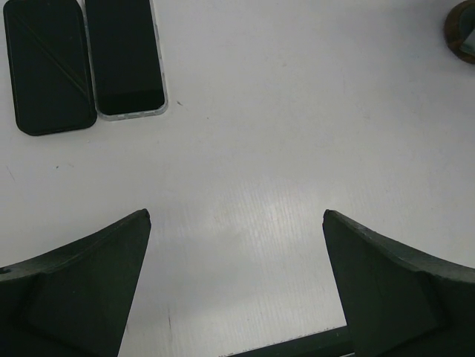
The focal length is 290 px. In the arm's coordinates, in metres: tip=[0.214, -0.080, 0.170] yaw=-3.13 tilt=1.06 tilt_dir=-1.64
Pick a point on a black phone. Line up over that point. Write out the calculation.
Black phone: pixel (47, 44)
Spot straight below the gripper: (214, 224)
Gap right in the image ≈ -0.180 m
Gap up in the image ≈ 0.185 m
Image right, in the arm's axes = (cos(yaw), sin(yaw)) = (cos(-3.13), sin(-3.13)) = (-1.000, -0.012)
Image up, in the arm's axes = (-sin(yaw), cos(yaw)) = (0.012, -1.000)
Move = gap right · image right + gap up · image up = -0.180 · (-1.000, -0.012) + 0.185 · (0.012, -1.000) = (0.182, -0.183) m
Goal = tip + move = (0.214, -0.080) + (0.182, -0.183) = (0.396, -0.263) m
Distance to move = √(0.182² + (-0.183)²) = 0.258 m
Already lined up (within 0.02 m)? 0.258 ≥ 0.02, so no
